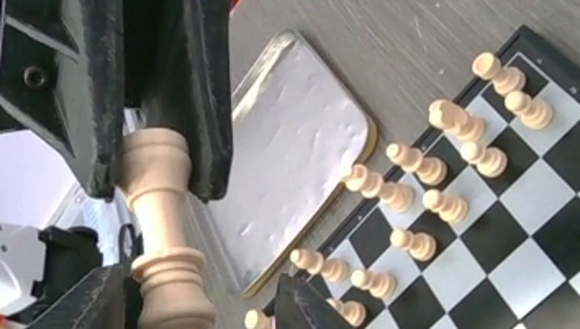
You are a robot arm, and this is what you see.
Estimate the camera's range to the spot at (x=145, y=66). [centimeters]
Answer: It's roughly 18.4 centimeters from the lens.
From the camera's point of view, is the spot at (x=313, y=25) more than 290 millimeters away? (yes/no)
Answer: Yes.
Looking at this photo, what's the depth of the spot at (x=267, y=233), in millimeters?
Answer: It's roughly 579 millimeters from the lens.
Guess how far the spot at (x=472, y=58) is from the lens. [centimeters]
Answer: 48.4 centimeters or so.
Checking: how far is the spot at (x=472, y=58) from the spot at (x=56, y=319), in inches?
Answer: They're about 16.5 inches apart.
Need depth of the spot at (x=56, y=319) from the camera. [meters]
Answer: Maybe 0.106 meters.
